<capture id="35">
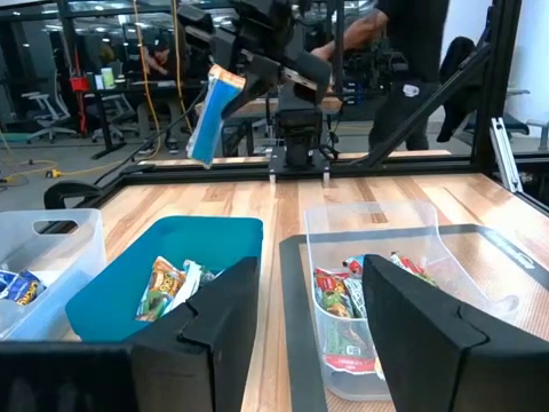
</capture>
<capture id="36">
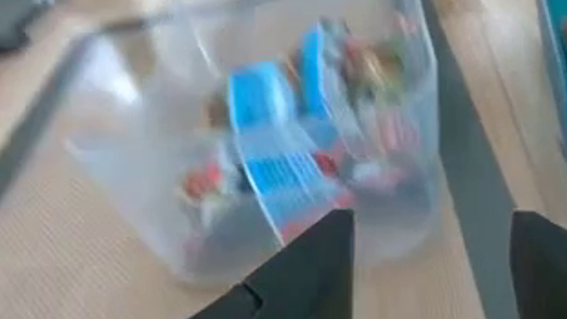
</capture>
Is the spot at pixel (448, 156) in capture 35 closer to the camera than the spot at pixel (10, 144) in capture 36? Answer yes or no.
no
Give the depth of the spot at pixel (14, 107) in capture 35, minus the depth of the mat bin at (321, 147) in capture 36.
3734 millimeters
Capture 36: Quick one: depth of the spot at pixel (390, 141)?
198 millimeters
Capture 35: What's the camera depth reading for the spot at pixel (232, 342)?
73 millimeters
